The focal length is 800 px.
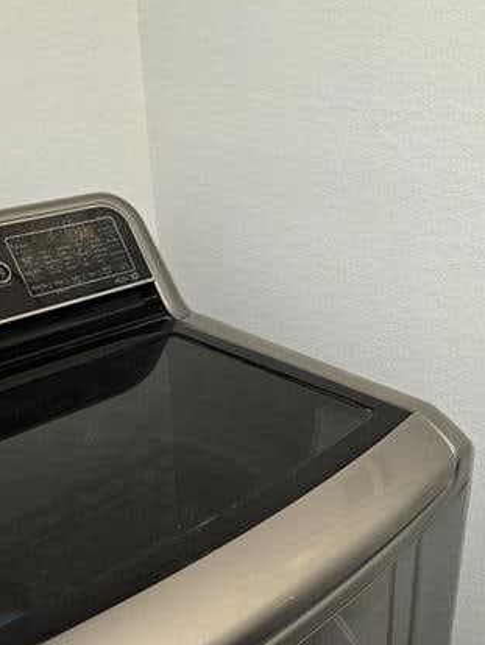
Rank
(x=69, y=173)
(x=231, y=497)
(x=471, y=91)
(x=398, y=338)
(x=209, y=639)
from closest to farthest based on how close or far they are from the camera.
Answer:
(x=209, y=639)
(x=231, y=497)
(x=471, y=91)
(x=398, y=338)
(x=69, y=173)

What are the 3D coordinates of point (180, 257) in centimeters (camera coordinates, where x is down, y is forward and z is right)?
(-11, 148, -11)

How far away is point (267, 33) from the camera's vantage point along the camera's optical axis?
1.18 meters

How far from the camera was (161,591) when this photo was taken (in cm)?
63

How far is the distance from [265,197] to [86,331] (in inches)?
14.1

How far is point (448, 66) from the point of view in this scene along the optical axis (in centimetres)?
99

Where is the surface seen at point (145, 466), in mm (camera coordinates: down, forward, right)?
(152, 836, -101)

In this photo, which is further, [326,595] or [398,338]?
[398,338]

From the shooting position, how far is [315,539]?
69 cm

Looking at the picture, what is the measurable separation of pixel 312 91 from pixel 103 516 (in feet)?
2.23

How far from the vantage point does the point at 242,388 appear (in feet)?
3.29

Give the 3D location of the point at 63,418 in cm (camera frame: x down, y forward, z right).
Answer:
(11, 94, -21)

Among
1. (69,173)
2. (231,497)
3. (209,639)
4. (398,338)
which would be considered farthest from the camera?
(69,173)

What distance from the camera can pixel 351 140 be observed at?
112 cm

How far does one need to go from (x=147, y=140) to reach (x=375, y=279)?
0.52 metres

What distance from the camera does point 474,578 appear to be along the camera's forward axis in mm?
1185

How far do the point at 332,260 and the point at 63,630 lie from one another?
0.74 meters

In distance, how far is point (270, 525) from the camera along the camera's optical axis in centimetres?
70

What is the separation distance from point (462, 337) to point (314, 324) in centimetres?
27

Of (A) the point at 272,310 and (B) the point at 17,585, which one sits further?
(A) the point at 272,310

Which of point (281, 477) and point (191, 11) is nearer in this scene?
point (281, 477)

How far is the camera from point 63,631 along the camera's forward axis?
1.95ft

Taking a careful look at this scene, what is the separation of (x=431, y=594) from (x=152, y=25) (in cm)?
98
